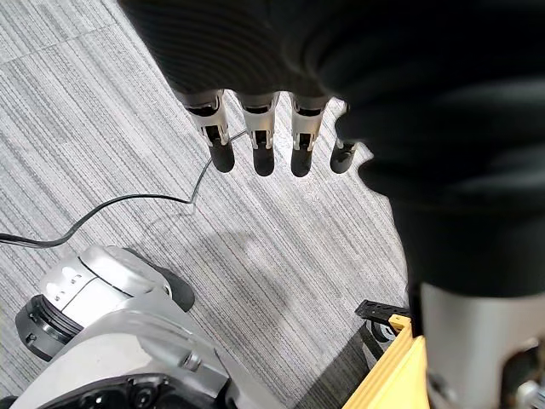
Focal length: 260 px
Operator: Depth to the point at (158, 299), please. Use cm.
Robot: 22.6 centimeters
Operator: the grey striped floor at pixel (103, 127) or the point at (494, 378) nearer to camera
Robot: the point at (494, 378)
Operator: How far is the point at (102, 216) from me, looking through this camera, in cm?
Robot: 51.8 centimeters
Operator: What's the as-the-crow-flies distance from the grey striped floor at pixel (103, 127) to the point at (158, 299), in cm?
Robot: 47.5 centimeters
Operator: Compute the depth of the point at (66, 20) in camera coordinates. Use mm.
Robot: 527 millimeters
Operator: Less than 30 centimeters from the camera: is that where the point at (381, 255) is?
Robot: nope
